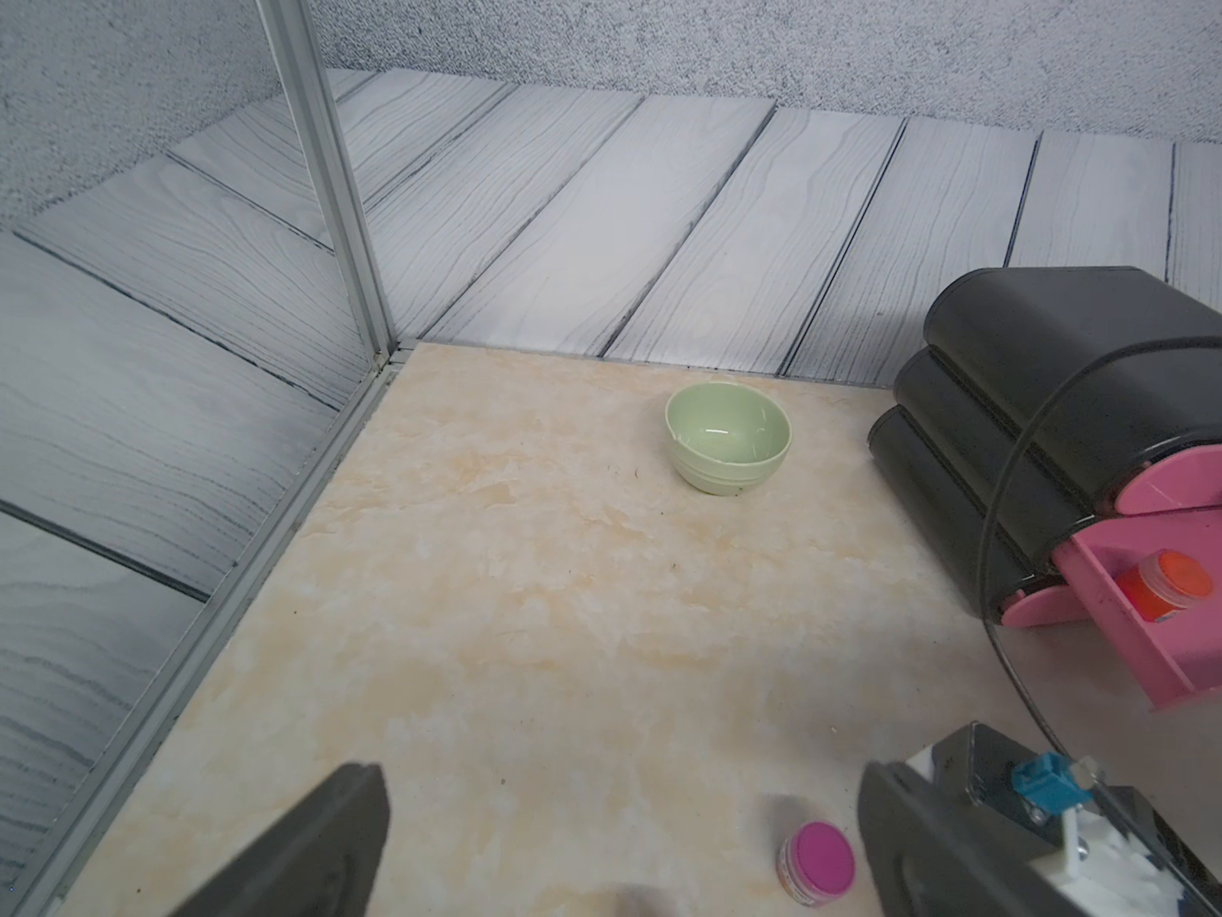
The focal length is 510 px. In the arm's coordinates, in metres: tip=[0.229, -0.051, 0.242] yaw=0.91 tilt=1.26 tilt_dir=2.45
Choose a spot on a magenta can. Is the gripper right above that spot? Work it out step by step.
Magenta can: at (816, 857)
Where the gripper would land: below the picture
Gap right in the picture: about 0.126 m
Gap up in the picture: about 0.026 m
Picture right, in the arm's axes = (cos(yaw), sin(yaw)) = (cos(0.91), sin(0.91)) = (0.614, 0.790)
Picture up, in the arm's axes = (-sin(yaw), cos(yaw)) = (-0.790, 0.614)
Move = gap right * picture right + gap up * picture up = 0.126 * (0.614, 0.790) + 0.026 * (-0.790, 0.614) = (0.057, 0.116) m
New position = tip + move = (0.229, -0.051) + (0.057, 0.116) = (0.286, 0.065) m
Length of the move = sqrt(0.057^2 + 0.116^2) = 0.129 m
Lined up (within 0.02 m)? 0.129 >= 0.02, so no
